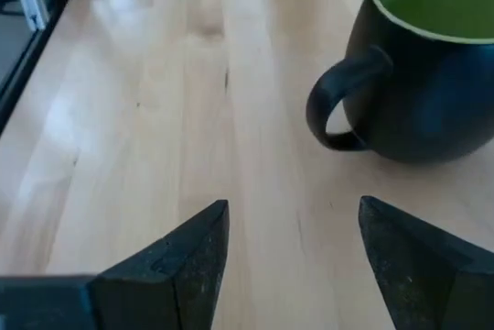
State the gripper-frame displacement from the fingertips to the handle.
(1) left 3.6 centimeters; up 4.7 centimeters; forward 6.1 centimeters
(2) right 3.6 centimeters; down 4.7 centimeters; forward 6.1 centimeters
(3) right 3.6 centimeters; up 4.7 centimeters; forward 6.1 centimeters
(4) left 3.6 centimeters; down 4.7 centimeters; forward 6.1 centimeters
(3) right 3.6 centimeters; up 4.7 centimeters; forward 6.1 centimeters
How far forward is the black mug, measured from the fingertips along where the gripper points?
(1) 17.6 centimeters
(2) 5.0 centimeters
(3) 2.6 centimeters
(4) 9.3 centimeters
(2) 5.0 centimeters
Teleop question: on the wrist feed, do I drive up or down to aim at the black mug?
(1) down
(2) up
(2) up
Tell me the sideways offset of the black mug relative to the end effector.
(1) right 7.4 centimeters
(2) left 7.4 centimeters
(1) right 7.4 centimeters
